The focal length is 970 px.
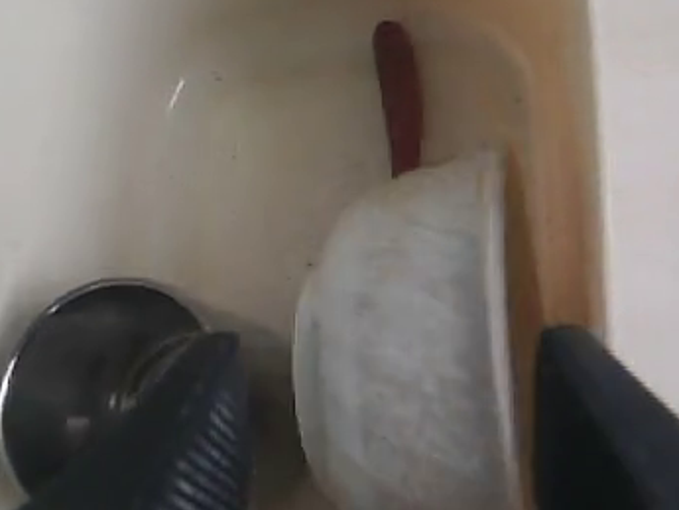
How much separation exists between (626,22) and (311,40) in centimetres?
11.4

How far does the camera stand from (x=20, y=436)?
0.283m

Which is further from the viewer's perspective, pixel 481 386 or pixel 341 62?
pixel 341 62

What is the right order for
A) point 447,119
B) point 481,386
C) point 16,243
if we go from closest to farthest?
point 481,386 → point 16,243 → point 447,119

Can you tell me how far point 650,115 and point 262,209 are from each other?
13.9 cm

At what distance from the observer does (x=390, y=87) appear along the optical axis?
34.2 centimetres

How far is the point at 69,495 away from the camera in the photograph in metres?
0.085

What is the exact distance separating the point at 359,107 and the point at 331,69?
1.9cm

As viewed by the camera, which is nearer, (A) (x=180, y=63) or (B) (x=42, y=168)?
(B) (x=42, y=168)

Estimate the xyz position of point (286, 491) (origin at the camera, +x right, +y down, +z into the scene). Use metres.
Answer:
(-0.017, 0.075, 0.326)

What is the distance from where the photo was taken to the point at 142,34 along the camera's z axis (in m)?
0.342

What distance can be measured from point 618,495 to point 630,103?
259 millimetres

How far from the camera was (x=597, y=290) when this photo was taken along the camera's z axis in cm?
18.4

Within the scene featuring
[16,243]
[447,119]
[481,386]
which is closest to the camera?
[481,386]

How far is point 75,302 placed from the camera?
0.278 meters

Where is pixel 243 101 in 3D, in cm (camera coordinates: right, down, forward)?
(-3.6, -5.7, 35.9)

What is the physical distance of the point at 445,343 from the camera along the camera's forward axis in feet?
0.636

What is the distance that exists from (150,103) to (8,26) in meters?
0.080

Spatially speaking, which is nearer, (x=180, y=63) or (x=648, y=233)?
(x=648, y=233)

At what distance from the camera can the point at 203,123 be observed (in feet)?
1.187

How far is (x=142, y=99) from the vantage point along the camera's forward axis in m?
0.359

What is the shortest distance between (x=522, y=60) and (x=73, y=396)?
0.183 m

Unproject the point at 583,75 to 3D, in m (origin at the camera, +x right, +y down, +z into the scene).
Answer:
(0.049, -0.036, 0.191)
